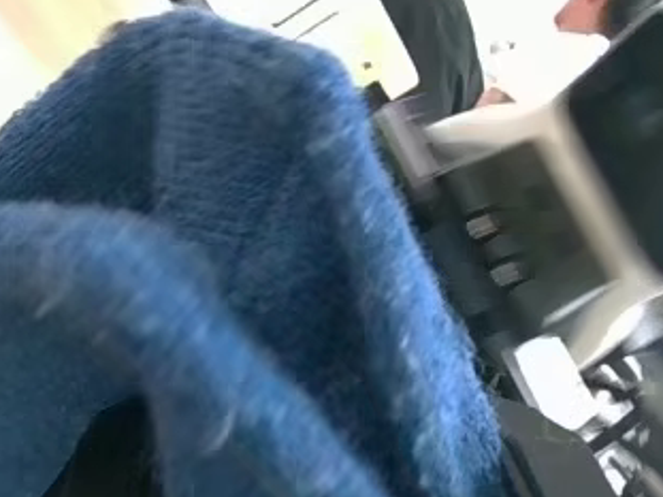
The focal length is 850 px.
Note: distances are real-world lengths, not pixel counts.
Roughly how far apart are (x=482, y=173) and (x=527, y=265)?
1.9cm

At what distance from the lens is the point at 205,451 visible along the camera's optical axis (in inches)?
2.45

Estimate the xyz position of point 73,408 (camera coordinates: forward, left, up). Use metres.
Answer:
(0.083, 0.027, -0.016)

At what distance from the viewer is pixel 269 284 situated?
72 millimetres

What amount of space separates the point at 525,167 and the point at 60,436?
10.6 centimetres

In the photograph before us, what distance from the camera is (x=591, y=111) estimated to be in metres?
0.154

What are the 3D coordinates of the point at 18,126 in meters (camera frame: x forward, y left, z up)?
(0.084, 0.032, 0.012)

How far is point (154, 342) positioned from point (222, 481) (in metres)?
0.012

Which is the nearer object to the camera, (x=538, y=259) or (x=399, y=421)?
(x=399, y=421)

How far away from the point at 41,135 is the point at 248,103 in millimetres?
23

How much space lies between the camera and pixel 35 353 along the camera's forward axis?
7.8 centimetres

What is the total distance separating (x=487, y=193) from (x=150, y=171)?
0.305ft

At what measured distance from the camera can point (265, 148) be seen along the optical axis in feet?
0.243

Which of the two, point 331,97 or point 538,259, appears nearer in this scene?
point 331,97

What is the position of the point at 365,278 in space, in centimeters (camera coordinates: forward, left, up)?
(6.9, -0.3, -0.3)

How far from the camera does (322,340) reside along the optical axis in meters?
0.071

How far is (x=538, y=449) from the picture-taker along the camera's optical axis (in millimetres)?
73

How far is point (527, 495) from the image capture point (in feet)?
0.225

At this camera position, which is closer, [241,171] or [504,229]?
[241,171]

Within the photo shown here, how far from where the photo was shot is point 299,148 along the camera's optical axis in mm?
73
